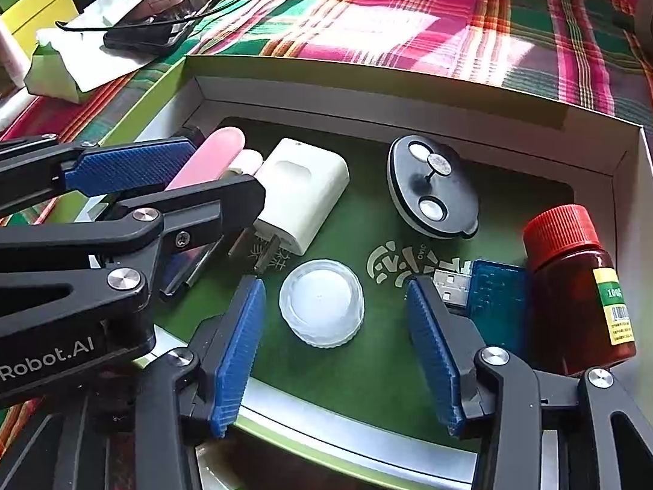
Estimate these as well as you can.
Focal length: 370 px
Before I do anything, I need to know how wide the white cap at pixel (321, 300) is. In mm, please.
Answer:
Looks like 28 mm.
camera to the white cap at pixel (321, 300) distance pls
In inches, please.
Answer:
Estimated at 4.6 in.
